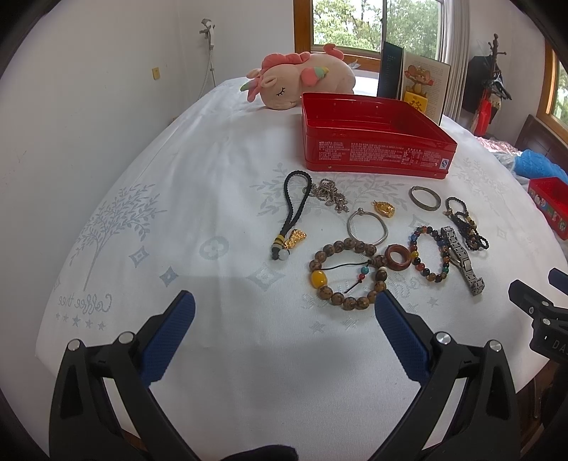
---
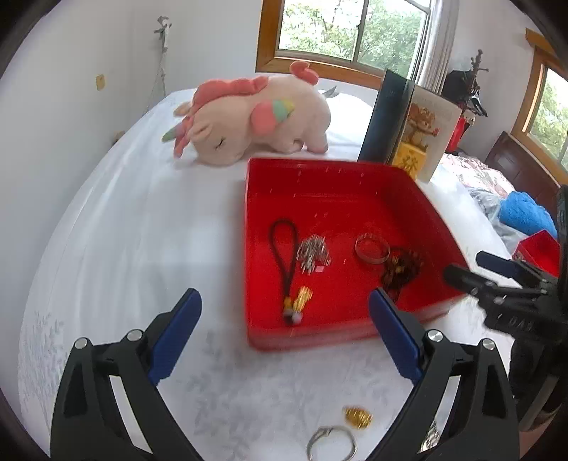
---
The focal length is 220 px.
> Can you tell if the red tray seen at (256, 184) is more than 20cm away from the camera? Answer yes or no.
yes
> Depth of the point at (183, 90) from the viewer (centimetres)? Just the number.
82.8
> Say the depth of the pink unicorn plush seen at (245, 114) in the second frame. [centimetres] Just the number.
30.4
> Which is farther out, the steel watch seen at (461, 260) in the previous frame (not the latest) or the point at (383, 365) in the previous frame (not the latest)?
steel watch seen at (461, 260) in the previous frame (not the latest)
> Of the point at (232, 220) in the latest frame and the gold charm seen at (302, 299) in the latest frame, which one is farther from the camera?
point at (232, 220) in the latest frame
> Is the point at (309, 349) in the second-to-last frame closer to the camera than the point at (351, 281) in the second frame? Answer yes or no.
yes
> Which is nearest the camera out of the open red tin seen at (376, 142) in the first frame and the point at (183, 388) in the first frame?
point at (183, 388) in the first frame
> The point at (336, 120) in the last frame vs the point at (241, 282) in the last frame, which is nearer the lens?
point at (241, 282) in the last frame
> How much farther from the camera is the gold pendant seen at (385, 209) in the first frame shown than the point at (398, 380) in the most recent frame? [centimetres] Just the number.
7.4
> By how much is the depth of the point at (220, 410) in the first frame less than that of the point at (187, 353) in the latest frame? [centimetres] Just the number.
5.3
